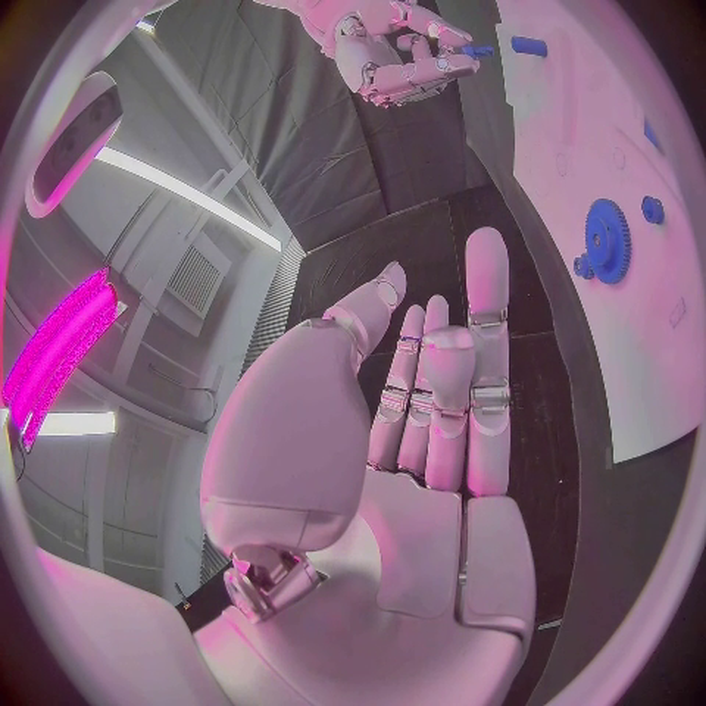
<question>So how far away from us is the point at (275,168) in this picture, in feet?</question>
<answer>It's about 3.3 ft away.</answer>
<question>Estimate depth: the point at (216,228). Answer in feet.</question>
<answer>Roughly 5.8 ft.</answer>
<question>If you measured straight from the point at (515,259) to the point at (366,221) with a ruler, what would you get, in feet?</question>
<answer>3.2 ft</answer>
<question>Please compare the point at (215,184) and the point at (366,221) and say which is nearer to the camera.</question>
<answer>Closer: the point at (366,221)</answer>
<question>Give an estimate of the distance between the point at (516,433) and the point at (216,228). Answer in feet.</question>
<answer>Approximately 9.2 ft.</answer>
